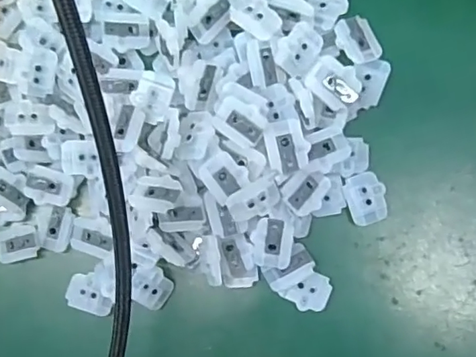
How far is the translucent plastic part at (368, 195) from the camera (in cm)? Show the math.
Edge pixels: (358, 173), (374, 223)
Real span ≈ 2.2 cm
Span in the image = √((374 − 358)² + (223 − 173)²) = 52 px
Focal length ≈ 520 px
Distance from the camera = focal length × real span / span in the image = 520 × 2.2 / 52 = 22.0 cm
